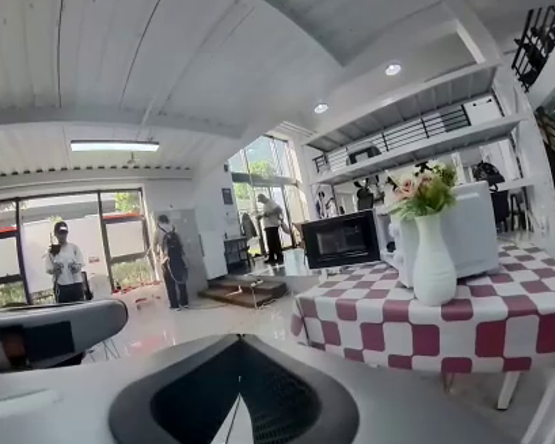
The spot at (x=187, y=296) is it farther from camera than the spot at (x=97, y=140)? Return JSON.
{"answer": true}
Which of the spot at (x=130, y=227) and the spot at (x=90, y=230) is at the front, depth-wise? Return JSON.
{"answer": "spot at (x=90, y=230)"}
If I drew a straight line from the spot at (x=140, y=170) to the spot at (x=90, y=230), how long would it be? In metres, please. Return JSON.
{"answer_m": 1.57}
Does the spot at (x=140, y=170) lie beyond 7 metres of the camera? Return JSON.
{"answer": false}
